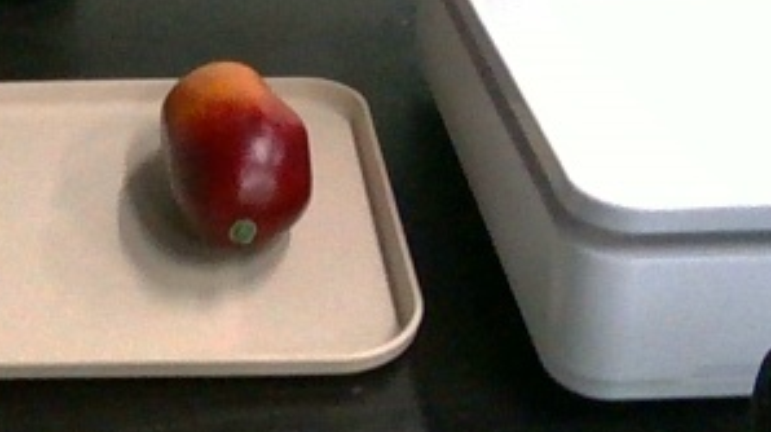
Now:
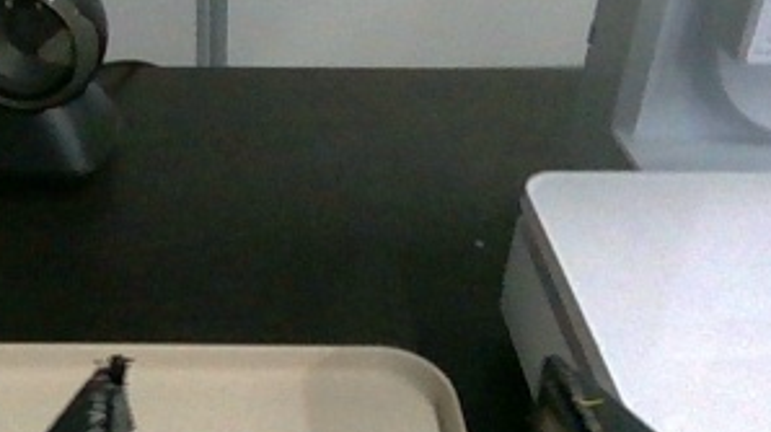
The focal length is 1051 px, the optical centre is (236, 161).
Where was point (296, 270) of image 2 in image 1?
[234, 43]
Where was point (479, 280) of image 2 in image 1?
[401, 43]
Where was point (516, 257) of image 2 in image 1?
out of view
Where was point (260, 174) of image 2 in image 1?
out of view
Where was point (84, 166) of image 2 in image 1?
out of view
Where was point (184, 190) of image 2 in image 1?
out of view
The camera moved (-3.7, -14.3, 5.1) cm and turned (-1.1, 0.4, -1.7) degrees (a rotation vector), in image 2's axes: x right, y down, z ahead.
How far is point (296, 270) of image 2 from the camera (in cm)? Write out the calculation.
Same point in image 1: (234, 43)
Lens distortion: small
Without the rotation = (234, 43) rotated by (1.1, -0.4, 1.7) degrees = (230, 22)
Shift in y = 22 - 270 = -248 px
Pixels from centre = 22 - 161 = -139 px
Depth = (focal length * move down - pixels from centre * move ahead) / shift = (1051 * (-14.3) - (-139) * 5.1) / (-248) = (-15029.3 - (-708.9)) / (-248) = -14320.4 / (-248) = 57.7 cm
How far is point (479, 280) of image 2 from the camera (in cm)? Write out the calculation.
Same point in image 1: (401, 43)
Lens distortion: small
Without the rotation = (401, 43) rotated by (1.1, -0.4, 1.7) degrees = (398, 28)
Shift in y = 28 - 280 = -252 px
Pixels from centre = 28 - 161 = -133 px
Depth = (focal length * move down - pixels from centre * move ahead) / shift = (1051 * (-14.3) - (-133) * 5.1) / (-252) = (-15029.3 - (-678.3)) / (-252) = -14351 / (-252) = 56.9 cm
